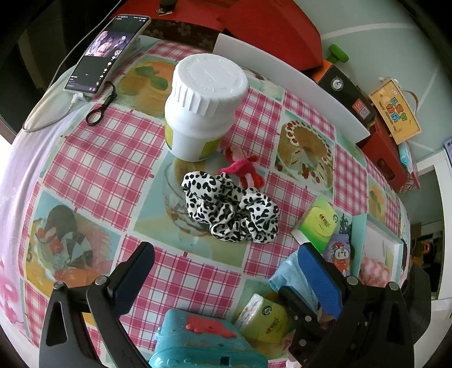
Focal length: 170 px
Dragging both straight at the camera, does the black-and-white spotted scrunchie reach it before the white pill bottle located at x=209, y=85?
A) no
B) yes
A
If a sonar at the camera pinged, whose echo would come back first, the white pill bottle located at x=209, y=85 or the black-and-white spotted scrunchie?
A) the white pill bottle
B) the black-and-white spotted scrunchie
A
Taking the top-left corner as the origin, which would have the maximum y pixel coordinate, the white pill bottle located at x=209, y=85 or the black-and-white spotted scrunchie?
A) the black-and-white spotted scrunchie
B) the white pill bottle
A
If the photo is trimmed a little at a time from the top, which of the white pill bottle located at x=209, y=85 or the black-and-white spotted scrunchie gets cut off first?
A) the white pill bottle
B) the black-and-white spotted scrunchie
A
